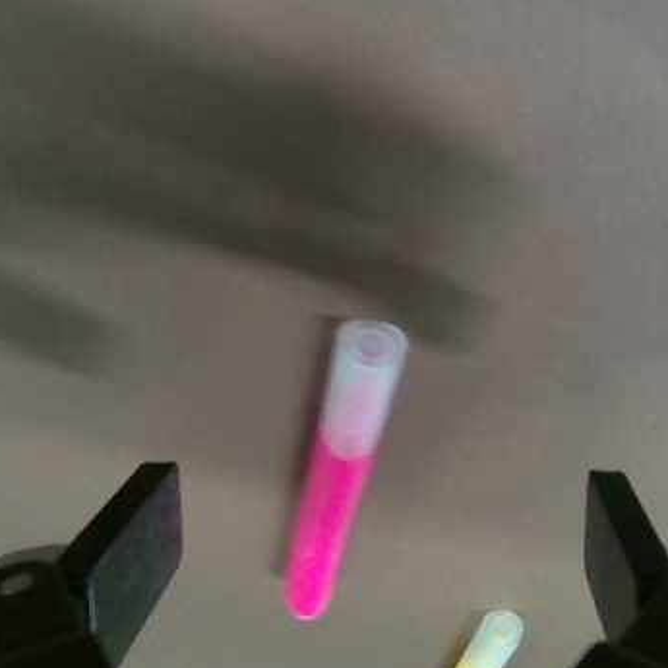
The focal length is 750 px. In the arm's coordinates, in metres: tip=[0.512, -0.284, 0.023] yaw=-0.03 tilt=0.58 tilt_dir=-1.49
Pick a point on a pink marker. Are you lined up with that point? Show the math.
Pink marker: pixel (370, 349)
Spot straight below the gripper: (379, 436)
Error right in the picture: about 0.000 m
Error up in the picture: about 0.027 m
Picture right, in the arm's axes = (cos(yaw), sin(yaw)) = (cos(-0.03), sin(-0.03)) = (1.000, -0.030)
Picture up, in the arm's axes = (-sin(yaw), cos(yaw)) = (0.030, 1.000)
Move = error right * picture right + error up * picture up = 0.000 * (1.000, -0.030) + 0.027 * (0.030, 1.000) = (0.001, 0.027) m
Target = tip + move = (0.512, -0.284) + (0.001, 0.027) = (0.513, -0.257) m
Distance to move = sqrt(0.001^2 + 0.027^2) = 0.027 m
Lined up (within 0.02 m)? 0.027 >= 0.02, so no
